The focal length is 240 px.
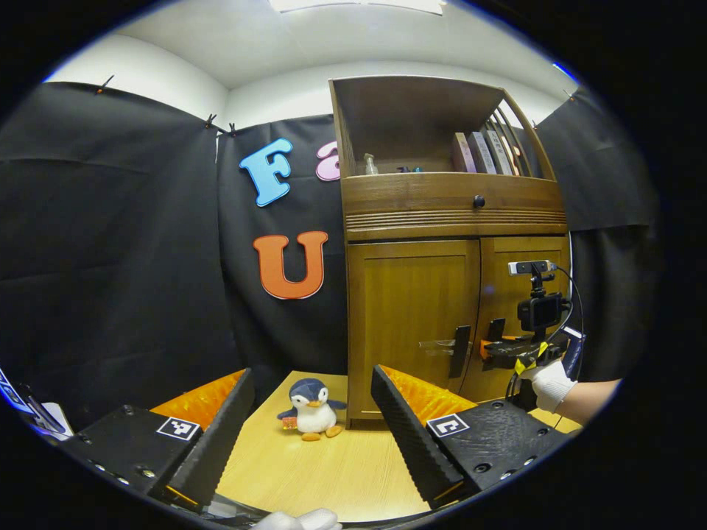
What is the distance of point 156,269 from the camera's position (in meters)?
0.559

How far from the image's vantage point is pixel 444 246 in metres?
0.437

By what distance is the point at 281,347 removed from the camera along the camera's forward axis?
931 millimetres

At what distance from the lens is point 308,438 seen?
466 millimetres

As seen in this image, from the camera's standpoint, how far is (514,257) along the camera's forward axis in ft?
1.393

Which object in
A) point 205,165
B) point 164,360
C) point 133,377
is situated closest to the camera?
point 133,377

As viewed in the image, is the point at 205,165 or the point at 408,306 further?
the point at 205,165

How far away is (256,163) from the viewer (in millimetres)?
889

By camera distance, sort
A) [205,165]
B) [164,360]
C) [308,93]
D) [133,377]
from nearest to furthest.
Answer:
[133,377]
[164,360]
[205,165]
[308,93]

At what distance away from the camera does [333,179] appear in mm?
893

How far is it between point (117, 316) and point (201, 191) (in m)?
0.619

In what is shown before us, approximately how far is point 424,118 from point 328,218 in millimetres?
582

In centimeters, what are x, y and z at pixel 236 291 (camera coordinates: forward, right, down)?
(92.1, -50.0, 13.3)

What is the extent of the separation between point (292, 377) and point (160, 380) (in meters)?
0.517

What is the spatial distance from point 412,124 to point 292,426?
1.166 meters

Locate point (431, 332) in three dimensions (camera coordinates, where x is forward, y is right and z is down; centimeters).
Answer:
(45.6, 16.8, 15.6)

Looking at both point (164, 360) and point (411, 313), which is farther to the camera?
point (164, 360)

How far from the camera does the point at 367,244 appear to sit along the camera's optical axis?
0.455m

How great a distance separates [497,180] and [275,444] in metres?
0.916

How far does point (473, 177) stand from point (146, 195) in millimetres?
930

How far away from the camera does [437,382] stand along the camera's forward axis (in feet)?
1.520

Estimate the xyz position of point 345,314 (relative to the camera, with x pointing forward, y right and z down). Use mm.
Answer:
(905, -27, 221)
